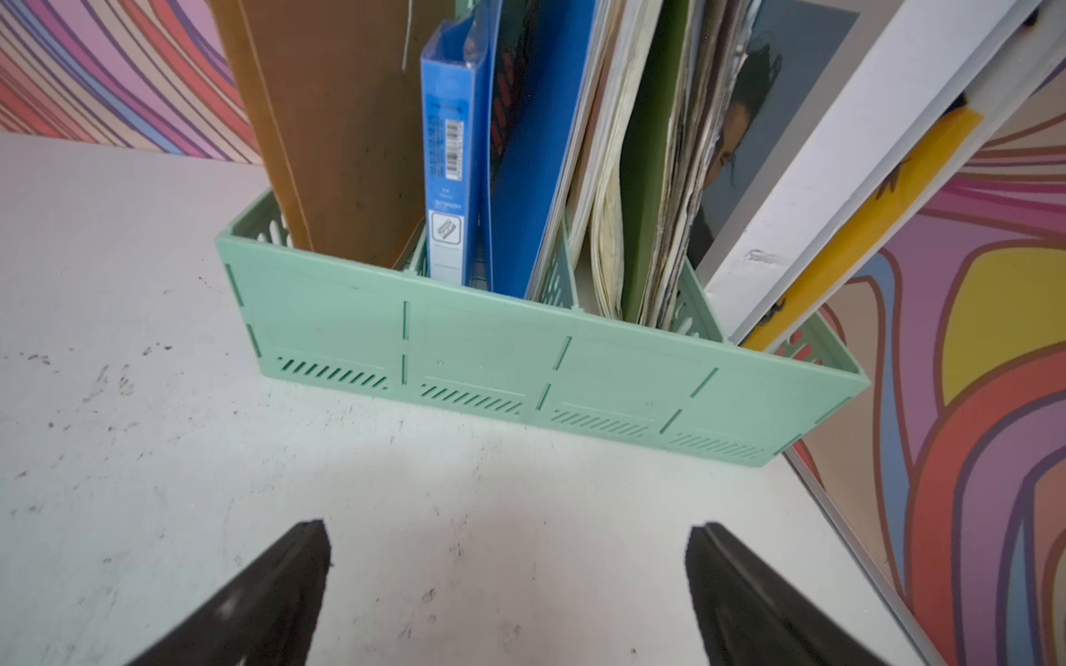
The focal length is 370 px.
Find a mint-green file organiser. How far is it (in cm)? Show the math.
Position in the image: (353, 327)
Edge pixels: (229, 275), (859, 392)
Apparent span = √((859 - 229)² + (392 - 275)²) = 641 px
Actual span ≈ 32.5 cm
Depth = focal length × actual span / apparent span = 370 × 32.5 / 641 = 18.8 cm
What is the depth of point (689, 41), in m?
0.151
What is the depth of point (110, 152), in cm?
31.9
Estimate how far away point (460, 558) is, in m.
0.179
